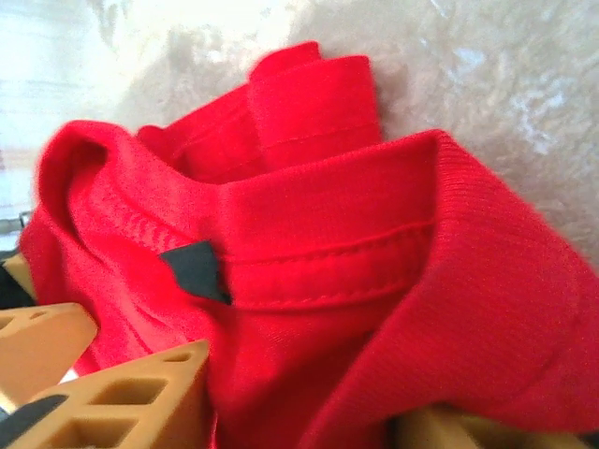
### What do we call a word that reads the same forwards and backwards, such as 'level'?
It is called a palindrome.

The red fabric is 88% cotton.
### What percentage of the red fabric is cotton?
88%

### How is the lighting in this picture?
Bright, with a washed-out background

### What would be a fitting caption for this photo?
Orange gripper fingers at a bunched-up red garment on a pale, fuzzy surface.

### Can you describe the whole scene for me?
A bright red garment with a ribbed collar and a small dark tag lies bunched up on a pale, fluffy surface. Orange gripper fingers with cut-out slots reach in from the bottom of the view.

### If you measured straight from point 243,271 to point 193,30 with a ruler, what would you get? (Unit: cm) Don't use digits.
Ten centimetres

